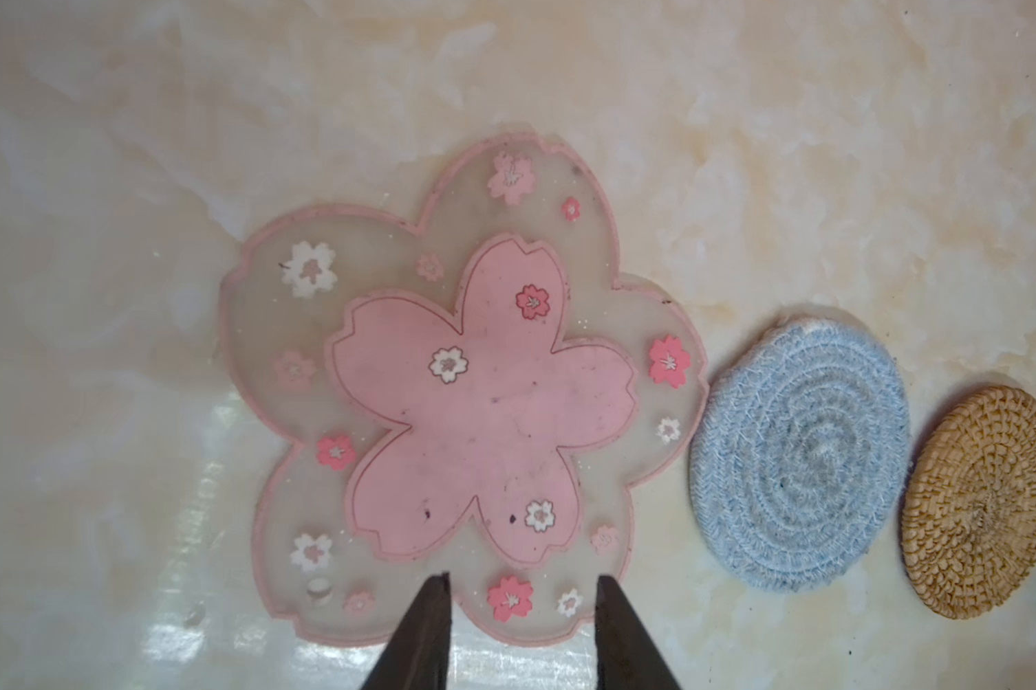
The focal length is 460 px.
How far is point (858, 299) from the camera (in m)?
0.193
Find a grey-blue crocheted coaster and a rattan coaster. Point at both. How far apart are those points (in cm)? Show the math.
Grey-blue crocheted coaster: at (799, 459), depth ≈ 18.2 cm
Rattan coaster: at (977, 502), depth ≈ 22.0 cm
Offset in the image plane ≈ 11.2 cm
Depth offset = 22.0 - 18.2 = 3.8 cm
Straight-line distance = √(offset in the image plane² + depth offset²) = √(11.2² + 3.8²) = 11.8 cm
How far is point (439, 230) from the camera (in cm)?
13.7
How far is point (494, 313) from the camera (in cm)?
14.4
